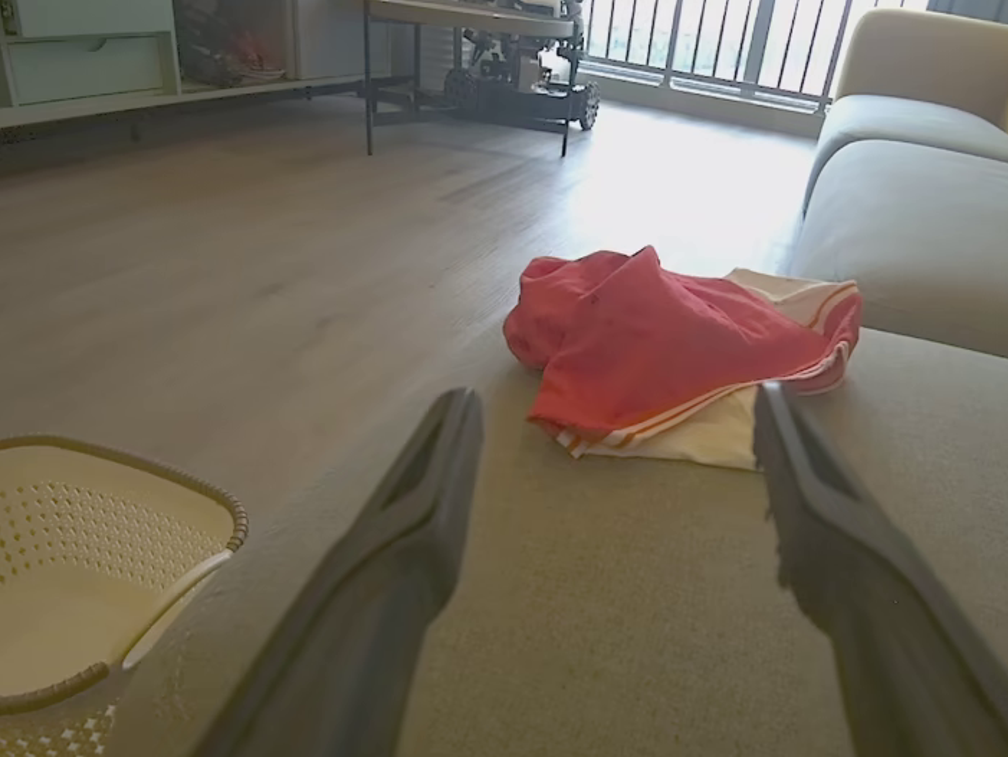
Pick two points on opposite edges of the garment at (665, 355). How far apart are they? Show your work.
Real size ~ 20.3 cm
Edges: (507, 343), (845, 369)
Size in pixels = sqrt((845 - 507)**2 + (369 - 343)**2) = 339 px
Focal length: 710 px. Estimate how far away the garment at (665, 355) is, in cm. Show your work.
Depth = focal length * real size / size in pixels = 710 * 20.3 / 339 = 42.5 cm
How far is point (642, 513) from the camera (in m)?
0.33
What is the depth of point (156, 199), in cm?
167.8
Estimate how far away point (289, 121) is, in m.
2.51
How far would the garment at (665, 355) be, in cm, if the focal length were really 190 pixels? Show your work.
Depth = focal length * real size / size in pixels = 190 * 20.3 / 339 = 11.4 cm
